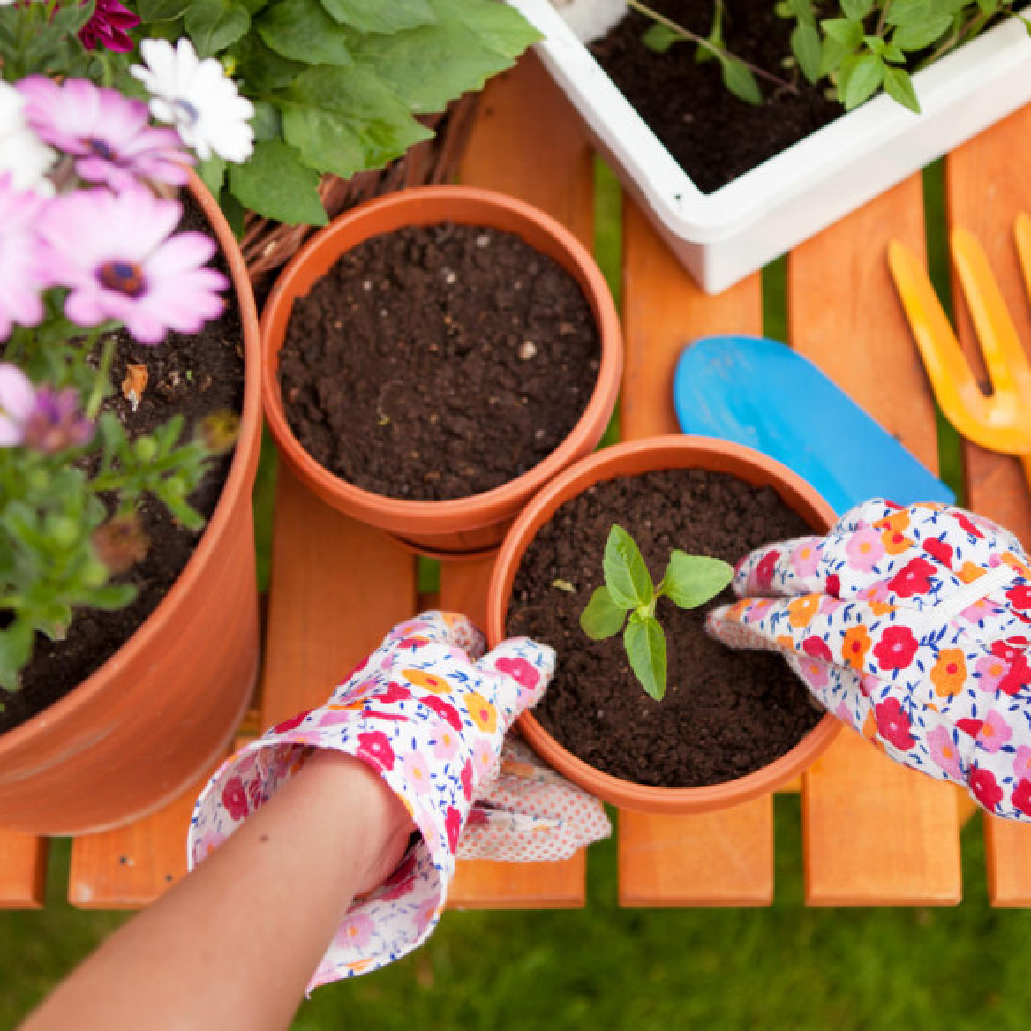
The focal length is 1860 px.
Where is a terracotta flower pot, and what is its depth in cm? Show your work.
Location: (127, 698)
Endpoints: (4, 827), (253, 302)
Apparent size = √((253 − 4)² + (827 − 302)²) = 581 px
Physical size ≈ 19.8 cm
Depth = focal length × physical size ÷ apparent size = 1860 × 19.8 ÷ 581 = 63.4 cm
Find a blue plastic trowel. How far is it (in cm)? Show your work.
Location: (795, 419)
Endpoints: (680, 357), (950, 502)
Apparent size = √((950 − 680)² + (502 − 357)²) = 306 px
Physical size ≈ 12.8 cm
Depth = focal length × physical size ÷ apparent size = 1860 × 12.8 ÷ 306 = 77.8 cm
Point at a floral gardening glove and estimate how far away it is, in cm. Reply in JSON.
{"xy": [957, 655], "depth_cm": 62.4}
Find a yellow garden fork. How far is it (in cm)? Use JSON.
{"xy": [1014, 385], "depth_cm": 77.8}
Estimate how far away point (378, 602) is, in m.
0.776
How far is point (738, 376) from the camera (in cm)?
78.5
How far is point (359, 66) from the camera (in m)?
0.692
